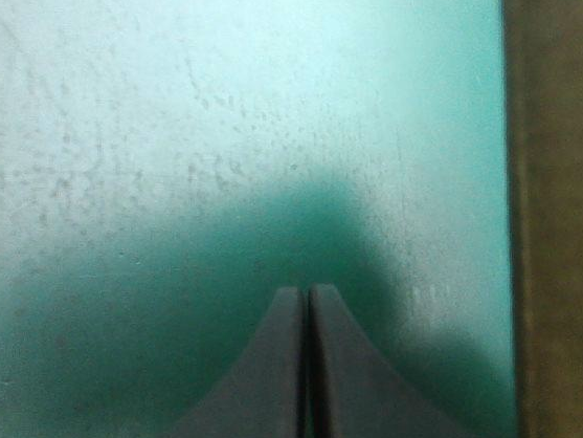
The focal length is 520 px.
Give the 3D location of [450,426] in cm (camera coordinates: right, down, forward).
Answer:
(2.0, 2.6, 6.7)

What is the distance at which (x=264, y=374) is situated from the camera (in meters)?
0.082

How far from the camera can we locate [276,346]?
0.090 metres

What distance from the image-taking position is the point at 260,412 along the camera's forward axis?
72 mm

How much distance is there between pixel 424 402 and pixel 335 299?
0.037 meters

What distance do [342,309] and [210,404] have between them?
37 mm

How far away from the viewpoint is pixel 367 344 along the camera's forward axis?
0.298ft

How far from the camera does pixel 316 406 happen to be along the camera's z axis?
0.330 ft

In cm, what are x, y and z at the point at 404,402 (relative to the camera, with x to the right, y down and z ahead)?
(1.6, 2.5, 7.3)

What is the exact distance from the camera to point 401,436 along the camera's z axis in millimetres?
65

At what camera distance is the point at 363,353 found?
8.8 centimetres

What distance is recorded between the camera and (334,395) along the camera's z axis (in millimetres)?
76

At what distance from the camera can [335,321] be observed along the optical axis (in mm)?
99

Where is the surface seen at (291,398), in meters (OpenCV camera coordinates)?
(0.000, 0.026, 0.076)
